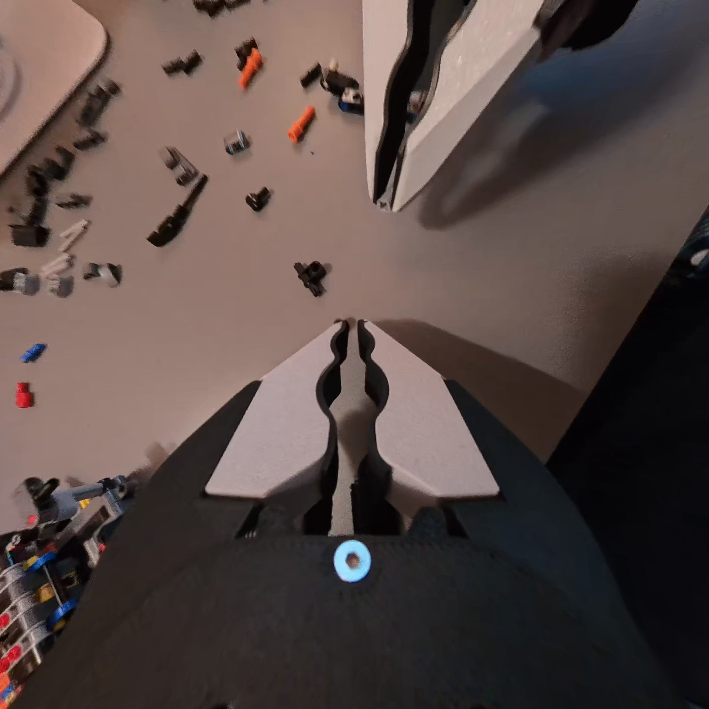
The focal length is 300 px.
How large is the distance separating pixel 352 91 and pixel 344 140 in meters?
0.027

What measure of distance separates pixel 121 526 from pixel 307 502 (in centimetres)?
3.7

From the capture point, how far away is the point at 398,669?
1.53 inches

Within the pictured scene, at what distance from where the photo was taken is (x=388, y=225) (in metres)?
0.173

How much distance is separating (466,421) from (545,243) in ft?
0.410

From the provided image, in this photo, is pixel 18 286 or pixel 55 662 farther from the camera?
pixel 18 286

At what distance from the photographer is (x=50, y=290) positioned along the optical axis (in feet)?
0.680

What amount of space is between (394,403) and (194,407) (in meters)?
0.144

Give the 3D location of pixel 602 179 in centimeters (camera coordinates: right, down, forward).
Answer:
(12.7, -9.0, 15.2)

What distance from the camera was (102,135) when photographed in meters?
0.230

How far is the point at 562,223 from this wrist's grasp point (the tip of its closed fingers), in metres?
0.119

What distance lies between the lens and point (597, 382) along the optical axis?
14.4cm

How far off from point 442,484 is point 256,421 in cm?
5.0

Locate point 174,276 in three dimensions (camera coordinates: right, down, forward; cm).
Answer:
(-12.0, -5.2, 19.8)

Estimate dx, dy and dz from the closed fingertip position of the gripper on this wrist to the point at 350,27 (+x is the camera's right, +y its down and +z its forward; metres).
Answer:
(-0.003, -0.204, 0.047)

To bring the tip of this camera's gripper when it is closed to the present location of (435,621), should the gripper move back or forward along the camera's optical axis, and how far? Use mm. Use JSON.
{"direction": "back", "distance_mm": 109}

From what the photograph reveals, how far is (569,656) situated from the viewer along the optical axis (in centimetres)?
4.0

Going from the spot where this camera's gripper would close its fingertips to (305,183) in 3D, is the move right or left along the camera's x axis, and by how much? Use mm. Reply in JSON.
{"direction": "left", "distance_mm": 31}

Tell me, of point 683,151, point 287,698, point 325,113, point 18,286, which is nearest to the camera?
point 287,698

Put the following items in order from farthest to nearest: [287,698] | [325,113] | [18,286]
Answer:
[18,286]
[325,113]
[287,698]

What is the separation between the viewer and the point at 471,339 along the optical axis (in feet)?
0.504

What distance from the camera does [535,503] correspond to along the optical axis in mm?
61

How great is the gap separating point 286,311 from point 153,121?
19.0cm

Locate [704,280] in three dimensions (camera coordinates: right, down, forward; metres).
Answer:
(0.165, -0.035, 0.140)

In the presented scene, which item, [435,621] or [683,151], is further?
[683,151]

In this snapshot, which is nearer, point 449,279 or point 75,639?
point 75,639
